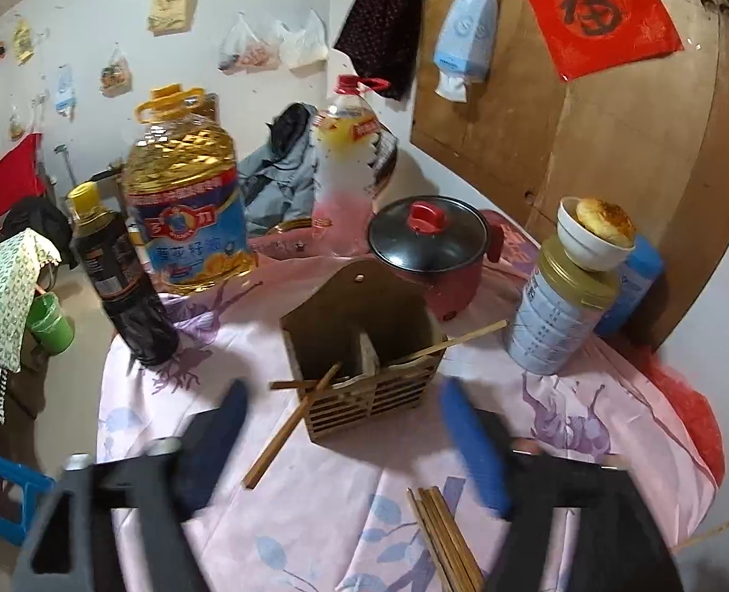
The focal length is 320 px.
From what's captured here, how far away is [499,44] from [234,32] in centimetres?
182.8

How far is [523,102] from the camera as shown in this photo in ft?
2.05

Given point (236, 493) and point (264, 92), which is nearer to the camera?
point (236, 493)

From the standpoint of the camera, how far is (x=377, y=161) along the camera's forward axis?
1.468 feet

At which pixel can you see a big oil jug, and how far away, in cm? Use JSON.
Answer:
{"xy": [186, 210], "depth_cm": 35.2}

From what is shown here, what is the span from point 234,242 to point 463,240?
0.32 metres

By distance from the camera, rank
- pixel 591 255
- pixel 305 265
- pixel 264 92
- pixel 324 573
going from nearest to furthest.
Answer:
pixel 324 573 < pixel 591 255 < pixel 305 265 < pixel 264 92

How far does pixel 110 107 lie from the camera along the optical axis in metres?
1.42

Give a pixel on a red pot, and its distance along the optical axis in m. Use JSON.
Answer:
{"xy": [429, 251], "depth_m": 0.397}

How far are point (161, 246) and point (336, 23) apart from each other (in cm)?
209.7

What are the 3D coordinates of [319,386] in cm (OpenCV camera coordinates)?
(-3.9, 7.8, 27.0)

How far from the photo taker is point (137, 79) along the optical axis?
4.572 feet

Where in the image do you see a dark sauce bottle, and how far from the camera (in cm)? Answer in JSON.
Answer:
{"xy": [121, 278], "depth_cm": 29.3}

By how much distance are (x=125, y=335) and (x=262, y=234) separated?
646 mm

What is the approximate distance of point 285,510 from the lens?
0.927 feet

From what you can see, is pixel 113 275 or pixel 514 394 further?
pixel 514 394

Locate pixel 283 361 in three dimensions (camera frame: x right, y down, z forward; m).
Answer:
(-0.108, 0.088, 0.419)

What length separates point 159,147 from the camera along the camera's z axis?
30.9 cm

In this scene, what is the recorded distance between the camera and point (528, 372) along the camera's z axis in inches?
17.20

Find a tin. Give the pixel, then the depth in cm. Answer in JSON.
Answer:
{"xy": [561, 315], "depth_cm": 35.8}

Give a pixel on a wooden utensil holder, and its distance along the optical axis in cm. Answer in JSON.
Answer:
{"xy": [367, 362], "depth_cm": 29.0}

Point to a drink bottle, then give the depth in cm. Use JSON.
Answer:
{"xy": [346, 162], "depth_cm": 42.4}

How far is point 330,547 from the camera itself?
0.845 ft
